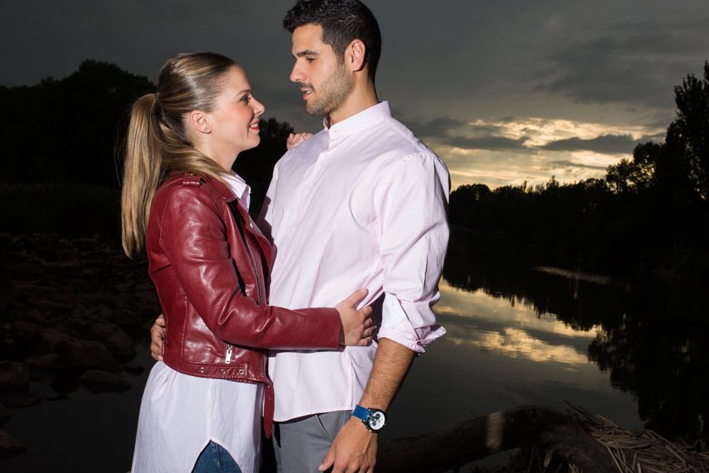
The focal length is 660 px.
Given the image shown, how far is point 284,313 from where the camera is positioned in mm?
1746

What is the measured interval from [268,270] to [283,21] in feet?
2.97

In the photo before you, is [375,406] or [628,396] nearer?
[375,406]

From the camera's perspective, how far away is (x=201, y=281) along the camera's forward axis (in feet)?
5.49

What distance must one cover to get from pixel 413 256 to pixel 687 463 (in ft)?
11.4

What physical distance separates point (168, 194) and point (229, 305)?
34 centimetres

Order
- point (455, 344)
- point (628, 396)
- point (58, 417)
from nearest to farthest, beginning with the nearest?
1. point (58, 417)
2. point (628, 396)
3. point (455, 344)

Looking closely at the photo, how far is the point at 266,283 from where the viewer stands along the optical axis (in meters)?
2.12

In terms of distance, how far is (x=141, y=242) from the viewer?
6.61 feet

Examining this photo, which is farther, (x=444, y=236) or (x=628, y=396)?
(x=628, y=396)

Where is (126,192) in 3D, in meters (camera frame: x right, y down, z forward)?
(-0.66, -0.13, 1.94)

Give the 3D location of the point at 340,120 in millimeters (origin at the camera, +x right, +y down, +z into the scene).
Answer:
(-46, -390, 2221)

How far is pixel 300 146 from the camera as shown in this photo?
2.57m

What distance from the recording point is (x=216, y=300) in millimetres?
1669

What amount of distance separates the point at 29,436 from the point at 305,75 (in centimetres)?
551

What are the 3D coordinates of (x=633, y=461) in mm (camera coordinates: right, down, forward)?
(1886, 1522, 4375)

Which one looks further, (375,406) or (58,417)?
(58,417)

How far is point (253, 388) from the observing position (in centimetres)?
180

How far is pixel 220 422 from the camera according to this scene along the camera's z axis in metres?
1.70

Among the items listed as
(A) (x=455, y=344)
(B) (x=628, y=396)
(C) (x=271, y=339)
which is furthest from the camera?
(A) (x=455, y=344)

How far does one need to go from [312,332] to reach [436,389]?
328 inches

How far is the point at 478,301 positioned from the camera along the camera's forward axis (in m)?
19.5

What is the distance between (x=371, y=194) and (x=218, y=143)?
486mm
